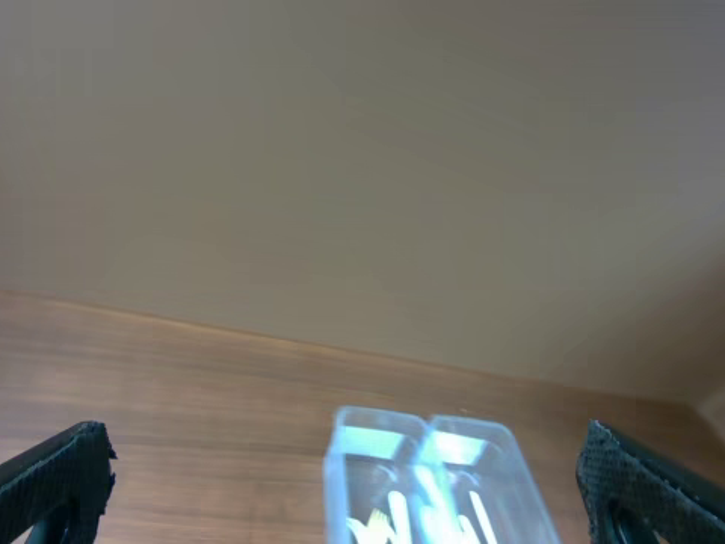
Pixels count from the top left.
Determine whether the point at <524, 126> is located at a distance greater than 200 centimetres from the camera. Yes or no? no
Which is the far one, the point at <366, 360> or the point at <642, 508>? the point at <366, 360>
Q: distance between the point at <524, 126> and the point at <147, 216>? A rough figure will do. 54 centimetres
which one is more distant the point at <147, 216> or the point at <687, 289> the point at <687, 289>
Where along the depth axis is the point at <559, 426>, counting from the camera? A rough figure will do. 90 centimetres
